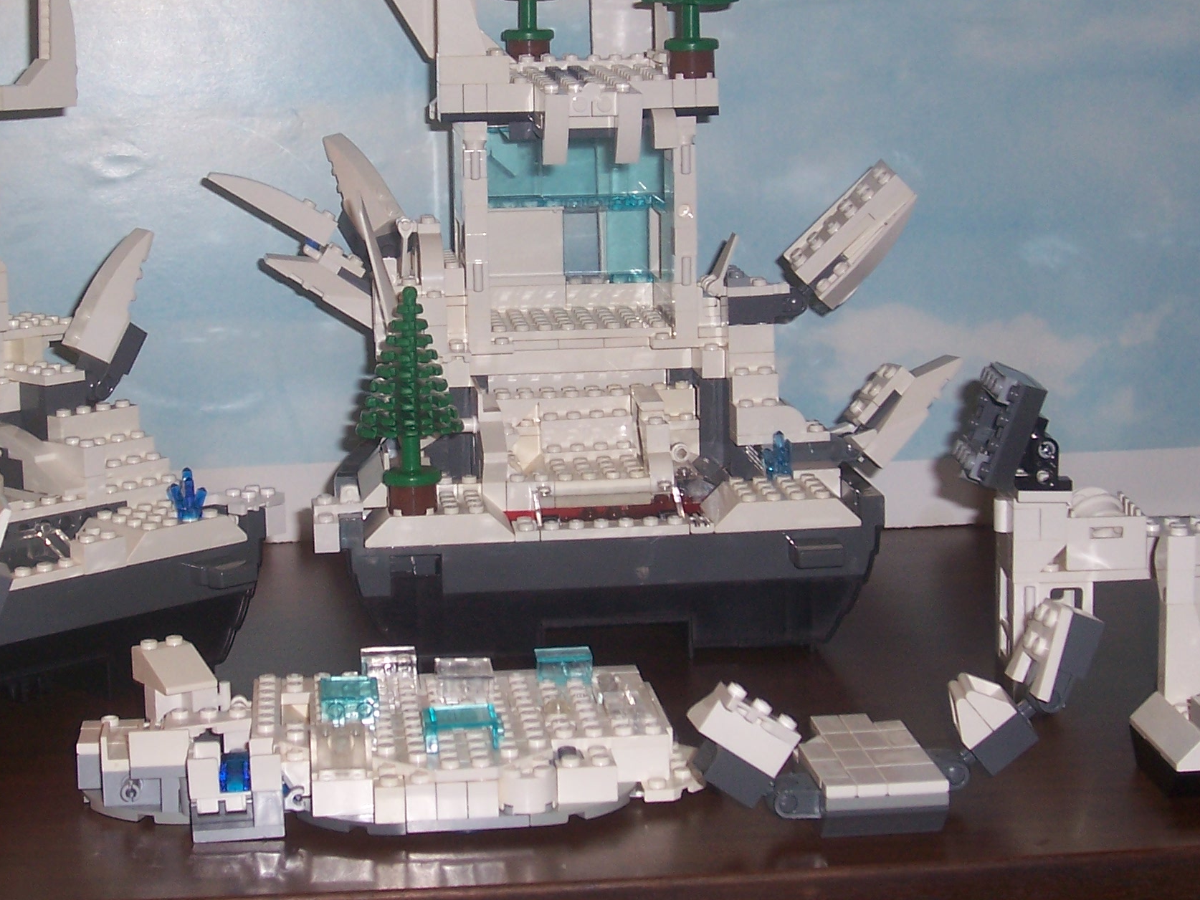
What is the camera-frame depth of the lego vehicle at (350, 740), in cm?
77.2
